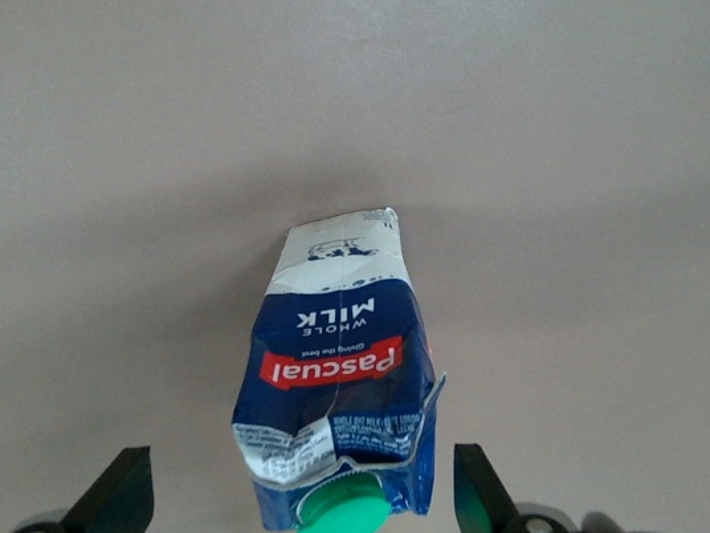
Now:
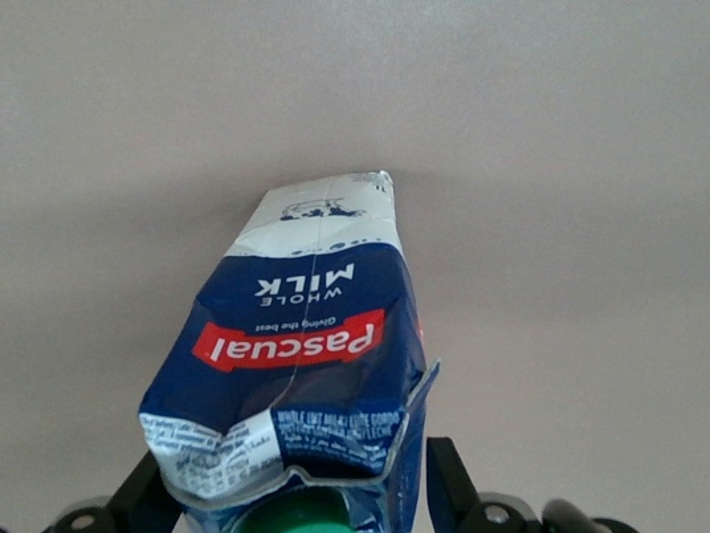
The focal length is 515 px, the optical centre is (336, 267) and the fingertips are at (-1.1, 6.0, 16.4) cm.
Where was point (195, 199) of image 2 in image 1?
[227, 237]
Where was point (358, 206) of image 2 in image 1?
[371, 245]
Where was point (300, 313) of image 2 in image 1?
[335, 340]
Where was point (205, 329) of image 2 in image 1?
[265, 357]
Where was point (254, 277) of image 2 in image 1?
[294, 312]
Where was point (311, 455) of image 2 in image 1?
[356, 448]
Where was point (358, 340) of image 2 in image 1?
[383, 360]
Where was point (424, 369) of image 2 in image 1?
[434, 380]
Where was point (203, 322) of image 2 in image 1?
[262, 352]
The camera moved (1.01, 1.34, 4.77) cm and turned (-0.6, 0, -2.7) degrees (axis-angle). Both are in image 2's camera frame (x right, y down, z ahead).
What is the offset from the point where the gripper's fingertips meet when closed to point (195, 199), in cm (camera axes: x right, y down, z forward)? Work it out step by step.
In image 1: (227, 237)
Lens distortion: small
Corrected for the turn = (227, 237) rotated by (0.6, 0, 2.7) degrees = (229, 226)
Shift in x = 229 − 195 = 34 px
Pixels from centre = 229 − 336 = -107 px
Depth = (focal length × move right − pixels from centre × move ahead) / shift = (515 × 1.01 − (-107) × 4.77) / 34 = (520.15 − (-510.39)) / 34 = 1030.54 / 34 = 30.3 cm
Right of the camera = (x − centre x) × depth / focal length = (195 − 336) × 30.3 / 515 = -8.3 cm
Down from the camera = (y − centre y) × depth / focal length = (199 − 267) × 30.3 / 515 = -4.0 cm
Offset = (right, down, depth) − fingertips = (-8.3, -4.0, 30.3) − (-1.1, 6.0, 16.4) = (-7.2, -10.0, 13.9) cm
Between the fingers? no
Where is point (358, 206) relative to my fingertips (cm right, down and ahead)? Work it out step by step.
In image 1: (371, 245)
Lens distortion: small
Corrected for the turn = (371, 245) rotated by (0.6, 0, 2.7) degrees = (372, 241)
Shift in y = 241 − 206 = 35 px
Pixels from centre = 241 − 267 = -26 px
Depth = (focal length × move down − pixels from centre × move ahead) / shift = (515 × 1.34 − (-26) × 4.77) / 35 = (690.1 − (-124.02)) / 35 = 814.12 / 35 = 23.3 cm
Right of the camera = (x − centre x) × depth / focal length = (358 − 336) × 23.3 / 515 = 1.0 cm
Down from the camera = (y − centre y) × depth / focal length = (206 − 267) × 23.3 / 515 = -2.8 cm
Offset = (right, down, depth) − fingertips = (1.0, -2.8, 23.3) − (-1.1, 6.0, 16.4) = (2.1, -8.8, 6.9) cm
Between the fingers? no
